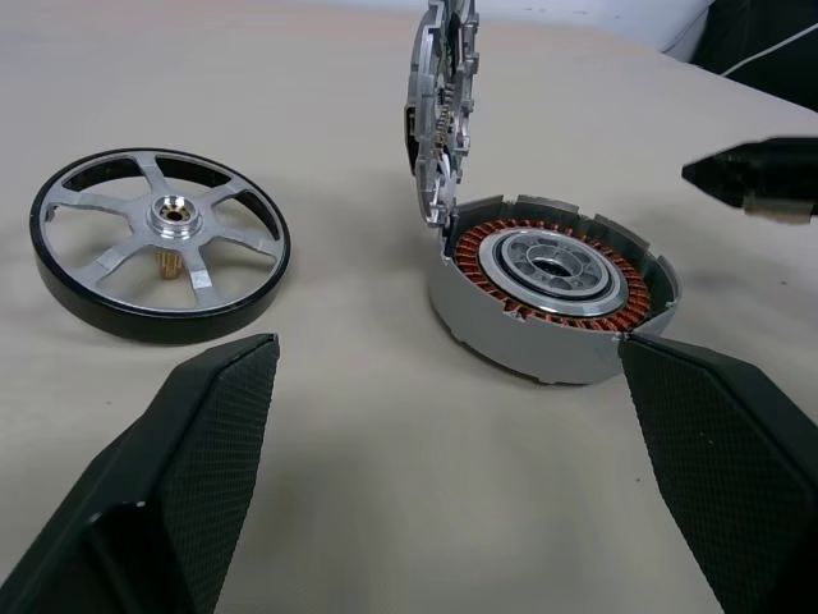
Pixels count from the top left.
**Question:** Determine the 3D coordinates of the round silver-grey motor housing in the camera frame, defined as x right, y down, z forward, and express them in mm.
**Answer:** (47, -5, 180)

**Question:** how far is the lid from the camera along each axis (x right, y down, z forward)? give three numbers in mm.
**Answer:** (4, -49, 145)

